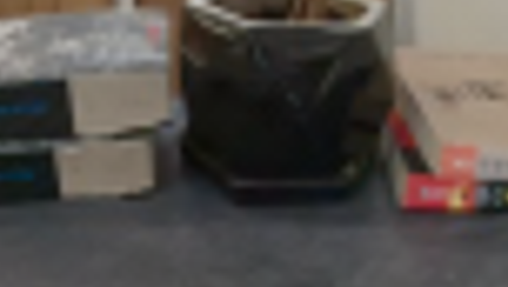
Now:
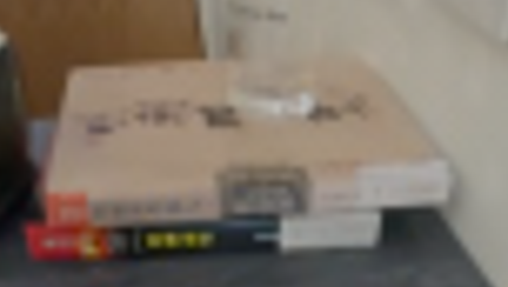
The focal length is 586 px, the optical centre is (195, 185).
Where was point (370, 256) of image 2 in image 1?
out of view
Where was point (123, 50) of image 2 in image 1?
hidden
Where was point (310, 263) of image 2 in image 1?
out of view
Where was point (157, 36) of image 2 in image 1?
hidden
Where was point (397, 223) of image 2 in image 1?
out of view
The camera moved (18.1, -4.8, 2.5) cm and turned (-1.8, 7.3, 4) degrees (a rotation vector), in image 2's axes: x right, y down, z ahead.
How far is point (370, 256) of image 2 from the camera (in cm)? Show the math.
In image 1: out of view, so can't triangulate
Depth by eye ≈ 33.8 cm
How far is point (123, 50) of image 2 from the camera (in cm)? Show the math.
In image 1: hidden, so can't triangulate
Depth by eye ≈ 90.5 cm
